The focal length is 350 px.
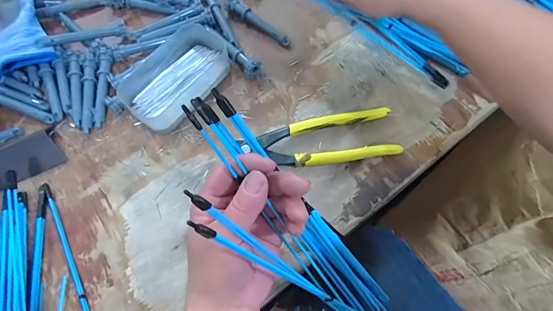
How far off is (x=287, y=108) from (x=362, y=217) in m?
0.138

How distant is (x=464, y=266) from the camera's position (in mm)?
627

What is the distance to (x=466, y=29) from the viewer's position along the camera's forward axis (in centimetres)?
26.3

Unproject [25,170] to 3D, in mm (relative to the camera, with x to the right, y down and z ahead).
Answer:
(-253, 15, 349)

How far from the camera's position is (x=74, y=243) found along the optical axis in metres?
0.325

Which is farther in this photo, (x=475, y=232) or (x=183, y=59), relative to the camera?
(x=475, y=232)

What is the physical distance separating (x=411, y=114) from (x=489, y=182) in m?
0.186

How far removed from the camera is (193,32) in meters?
0.394

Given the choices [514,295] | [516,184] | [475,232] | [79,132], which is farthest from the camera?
[514,295]

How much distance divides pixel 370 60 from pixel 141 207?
0.957 feet

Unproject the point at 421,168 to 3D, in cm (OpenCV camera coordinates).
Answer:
(14.3, 1.3, 34.0)

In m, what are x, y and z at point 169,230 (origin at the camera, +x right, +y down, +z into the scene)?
(-0.101, 0.071, 0.325)

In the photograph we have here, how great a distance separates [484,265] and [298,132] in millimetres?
445

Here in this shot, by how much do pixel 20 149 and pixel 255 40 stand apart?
0.893ft

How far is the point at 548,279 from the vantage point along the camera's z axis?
0.495 m

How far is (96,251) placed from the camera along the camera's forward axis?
0.322 meters

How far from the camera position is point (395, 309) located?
1.315 feet

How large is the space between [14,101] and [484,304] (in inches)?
31.60

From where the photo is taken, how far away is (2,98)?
14.93 inches

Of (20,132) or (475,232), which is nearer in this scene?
(20,132)

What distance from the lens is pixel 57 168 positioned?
0.359m

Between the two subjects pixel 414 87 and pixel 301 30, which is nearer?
pixel 414 87

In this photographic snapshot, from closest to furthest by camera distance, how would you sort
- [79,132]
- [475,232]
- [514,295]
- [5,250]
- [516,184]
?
[5,250], [79,132], [516,184], [475,232], [514,295]
